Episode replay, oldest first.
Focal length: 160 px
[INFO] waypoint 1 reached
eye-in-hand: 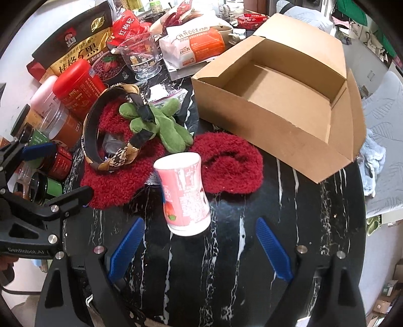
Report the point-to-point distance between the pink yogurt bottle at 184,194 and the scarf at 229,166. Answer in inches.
My estimate is 2.7 inches.
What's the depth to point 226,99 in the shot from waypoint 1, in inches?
Estimated at 7.1 inches.
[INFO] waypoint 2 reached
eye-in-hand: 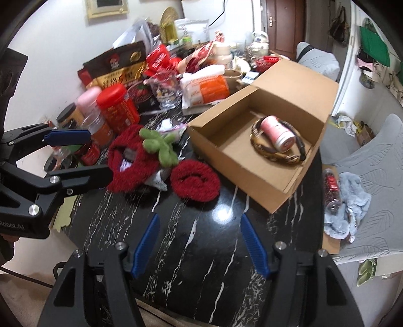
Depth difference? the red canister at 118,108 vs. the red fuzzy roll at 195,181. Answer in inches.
Approximately 3.7 inches.
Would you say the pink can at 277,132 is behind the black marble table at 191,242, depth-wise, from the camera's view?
Yes
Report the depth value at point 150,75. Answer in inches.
Roughly 16.9 inches from the viewpoint.
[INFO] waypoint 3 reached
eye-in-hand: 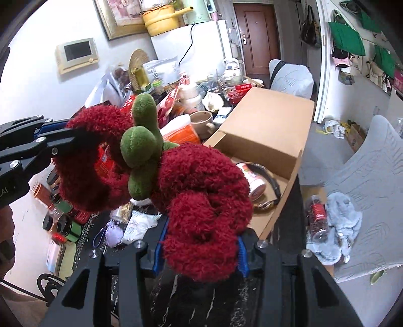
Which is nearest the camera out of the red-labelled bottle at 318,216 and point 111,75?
It looks like the red-labelled bottle at 318,216 is nearer.
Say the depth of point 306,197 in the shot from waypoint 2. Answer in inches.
Around 10.3 inches.
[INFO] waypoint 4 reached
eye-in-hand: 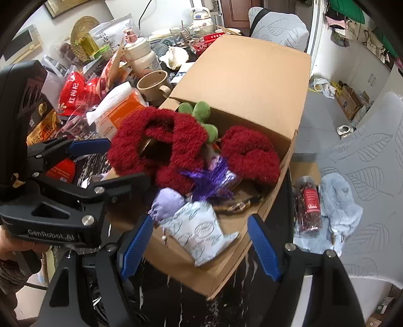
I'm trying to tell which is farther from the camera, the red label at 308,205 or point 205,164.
The red label at 308,205 is the more distant one.
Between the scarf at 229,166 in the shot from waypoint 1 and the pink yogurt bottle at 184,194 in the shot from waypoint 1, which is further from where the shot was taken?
The more distant is the scarf.
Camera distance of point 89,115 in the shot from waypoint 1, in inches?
I'd estimate 7.7 inches.
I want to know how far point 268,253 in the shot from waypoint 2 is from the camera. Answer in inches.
Depth: 2.7 inches.
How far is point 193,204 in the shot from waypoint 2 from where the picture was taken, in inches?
Roughly 11.9 inches.
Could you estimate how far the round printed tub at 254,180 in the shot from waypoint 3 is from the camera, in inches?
The camera is 12.2 inches from the round printed tub at 254,180 in the shot from waypoint 3.
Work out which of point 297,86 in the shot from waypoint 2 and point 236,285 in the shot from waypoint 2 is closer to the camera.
Looks like point 236,285 in the shot from waypoint 2.
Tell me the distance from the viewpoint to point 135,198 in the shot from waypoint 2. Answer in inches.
The camera is 13.0 inches from point 135,198 in the shot from waypoint 2.
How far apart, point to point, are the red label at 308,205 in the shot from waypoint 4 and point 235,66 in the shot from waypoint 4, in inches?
My estimate is 13.4 inches.
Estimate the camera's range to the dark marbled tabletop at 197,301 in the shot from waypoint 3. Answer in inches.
Maybe 8.7 inches.
